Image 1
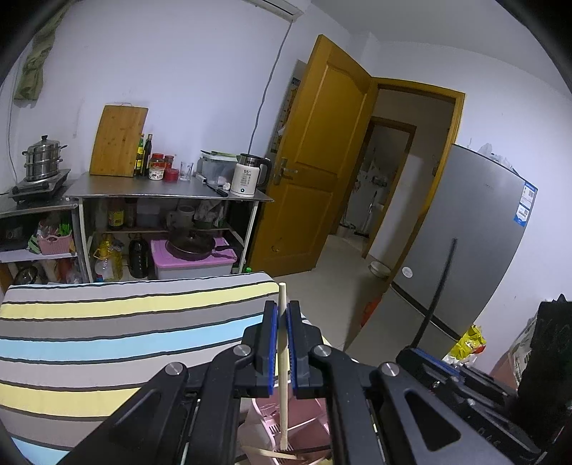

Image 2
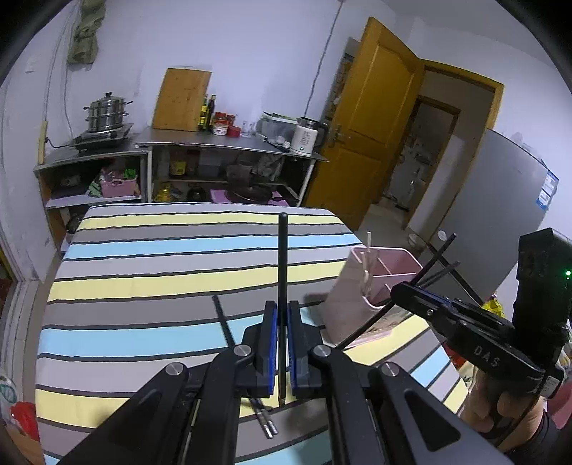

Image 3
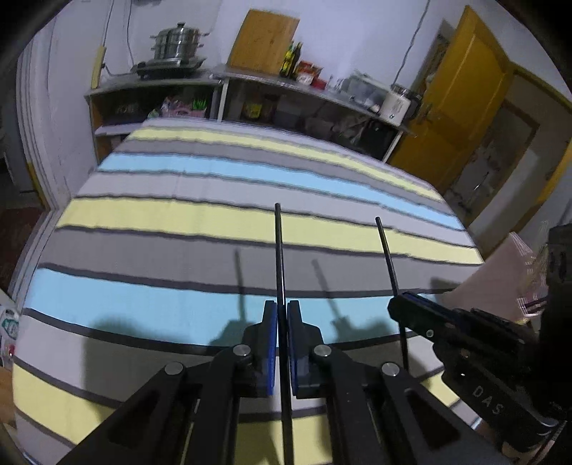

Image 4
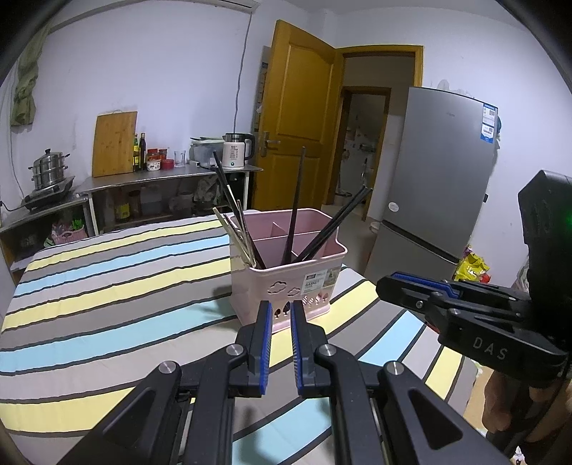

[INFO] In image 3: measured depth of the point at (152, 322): 14.0 cm
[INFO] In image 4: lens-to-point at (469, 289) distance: 12.1 cm
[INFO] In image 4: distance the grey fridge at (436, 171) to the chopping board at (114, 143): 190.0 cm
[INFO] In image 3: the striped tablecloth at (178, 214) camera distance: 21.0 cm
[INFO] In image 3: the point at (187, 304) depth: 15.9 cm
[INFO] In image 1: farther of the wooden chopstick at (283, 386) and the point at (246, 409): the point at (246, 409)
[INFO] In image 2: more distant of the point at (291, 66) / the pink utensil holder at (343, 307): the point at (291, 66)
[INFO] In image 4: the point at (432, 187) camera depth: 84.6 cm
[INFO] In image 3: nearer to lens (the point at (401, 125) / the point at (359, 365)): the point at (359, 365)
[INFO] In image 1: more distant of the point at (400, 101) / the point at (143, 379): the point at (400, 101)
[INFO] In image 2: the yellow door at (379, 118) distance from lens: 142.5 cm
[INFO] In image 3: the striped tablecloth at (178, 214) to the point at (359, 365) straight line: 21.2 cm
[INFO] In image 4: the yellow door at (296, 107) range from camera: 146.4 cm
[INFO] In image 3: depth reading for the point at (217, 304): 16.7 cm
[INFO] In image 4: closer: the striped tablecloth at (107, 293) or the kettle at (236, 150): the striped tablecloth
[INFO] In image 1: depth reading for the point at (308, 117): 127.8 cm
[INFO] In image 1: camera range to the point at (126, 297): 38.0 cm
